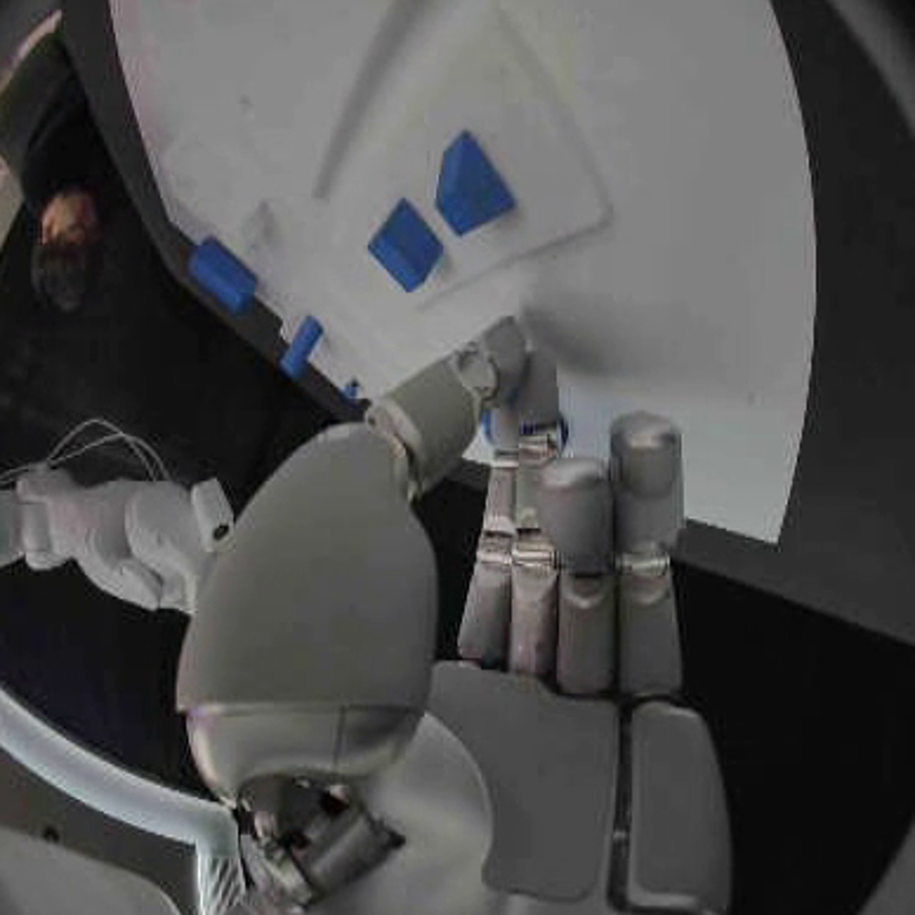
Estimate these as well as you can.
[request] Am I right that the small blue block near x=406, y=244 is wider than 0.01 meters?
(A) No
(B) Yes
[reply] B
